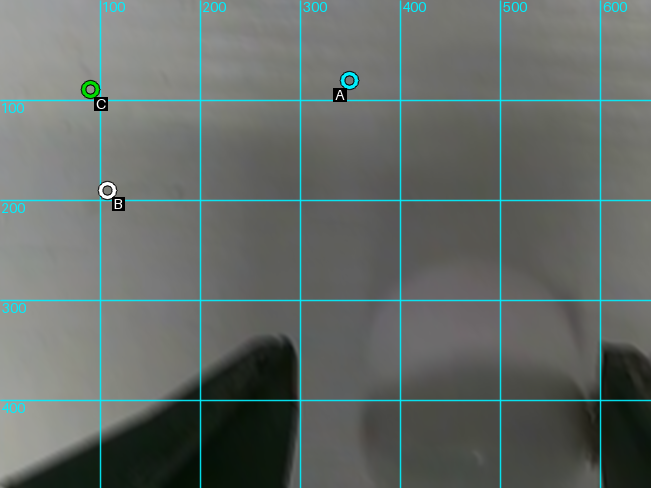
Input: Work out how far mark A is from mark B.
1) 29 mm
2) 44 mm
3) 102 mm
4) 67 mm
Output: 2
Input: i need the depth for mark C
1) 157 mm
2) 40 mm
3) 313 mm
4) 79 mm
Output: 1
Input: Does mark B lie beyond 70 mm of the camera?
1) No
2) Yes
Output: 2
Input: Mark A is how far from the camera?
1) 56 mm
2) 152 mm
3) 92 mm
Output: 2
